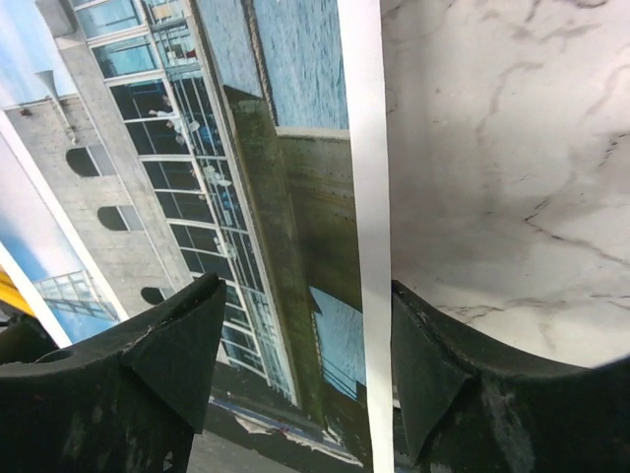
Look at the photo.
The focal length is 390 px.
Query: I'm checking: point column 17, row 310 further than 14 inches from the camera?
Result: Yes
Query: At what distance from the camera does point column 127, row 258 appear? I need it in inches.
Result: 9.4
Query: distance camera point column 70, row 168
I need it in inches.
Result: 8.3
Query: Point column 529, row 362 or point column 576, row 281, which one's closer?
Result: point column 529, row 362
